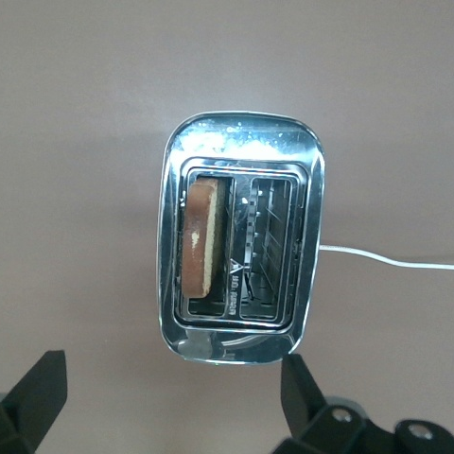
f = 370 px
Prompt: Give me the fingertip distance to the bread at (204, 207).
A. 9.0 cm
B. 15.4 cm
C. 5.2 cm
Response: B

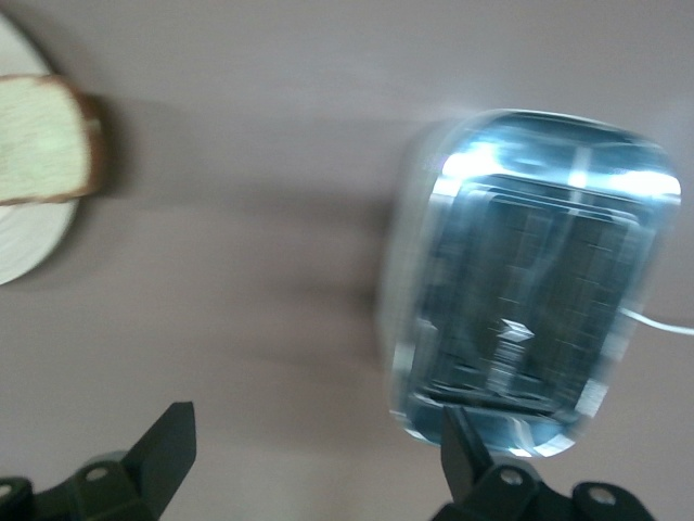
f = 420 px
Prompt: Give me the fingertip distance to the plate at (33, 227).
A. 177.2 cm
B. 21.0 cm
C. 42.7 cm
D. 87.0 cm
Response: C

